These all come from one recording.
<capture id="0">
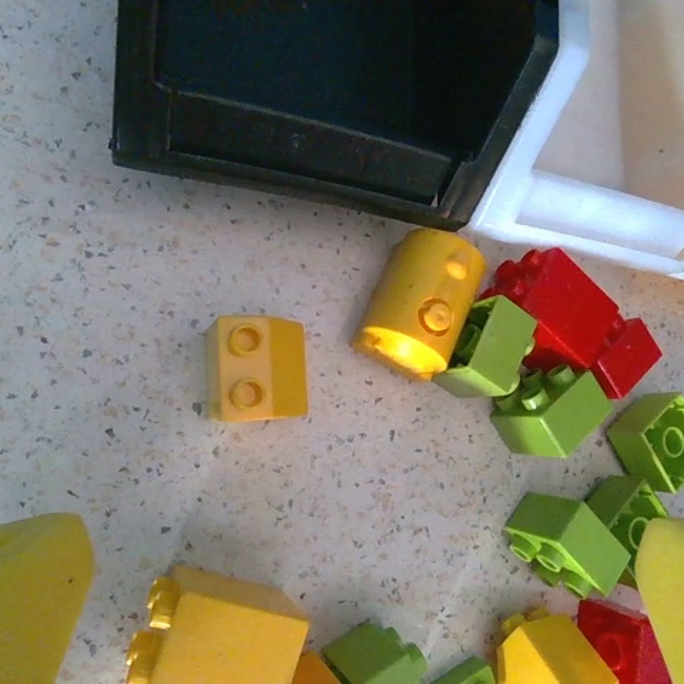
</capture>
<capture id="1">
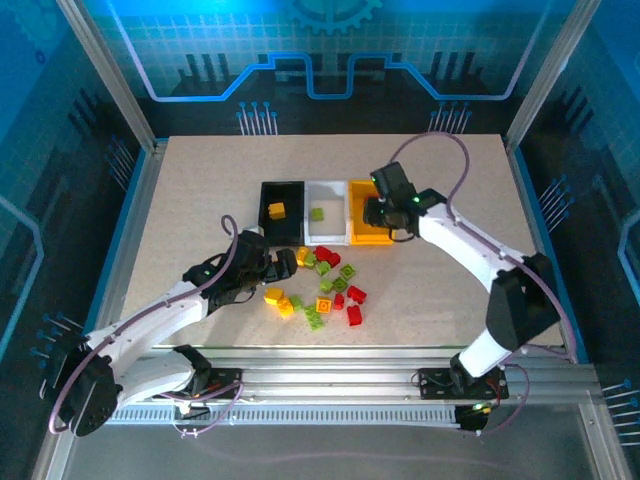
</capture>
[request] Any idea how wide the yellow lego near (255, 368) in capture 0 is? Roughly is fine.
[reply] 0.03 m
